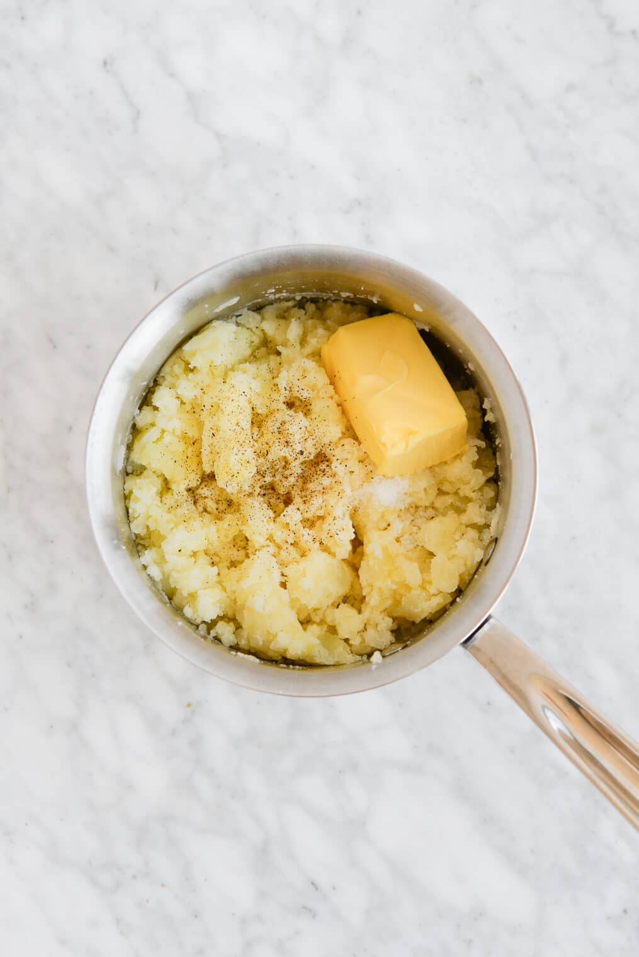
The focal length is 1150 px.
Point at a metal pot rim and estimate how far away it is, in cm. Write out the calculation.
Position in the image: (274, 283)
Endpoints: (132, 333), (503, 590)
Size in pixels = sqrt((503 - 132)^2 + (590 - 333)^2) = 451 px
True size: about 20.0 cm
Depth = focal length * true size / size in pixels = 1150 * 20.0 / 451 = 51.0 cm
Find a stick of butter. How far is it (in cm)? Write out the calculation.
Position in the image: (394, 394)
Endpoints: (352, 323), (436, 463)
Size in pixels = sqrt((436 - 352)^2 + (463 - 323)^2) = 163 px
True size: about 7.4 cm
Depth = focal length * true size / size in pixels = 1150 * 7.4 / 163 = 52.2 cm
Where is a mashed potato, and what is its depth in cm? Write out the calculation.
Position in the image: (294, 498)
Endpoints: (156, 383), (434, 616)
Size in pixels = sqrt((434 - 156)^2 + (616 - 383)^2) = 363 px
True size: about 16.8 cm
Depth = focal length * true size / size in pixels = 1150 * 16.8 / 363 = 53.2 cm
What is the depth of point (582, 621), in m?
0.602
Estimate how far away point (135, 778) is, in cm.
59.9
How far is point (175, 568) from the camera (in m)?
0.523
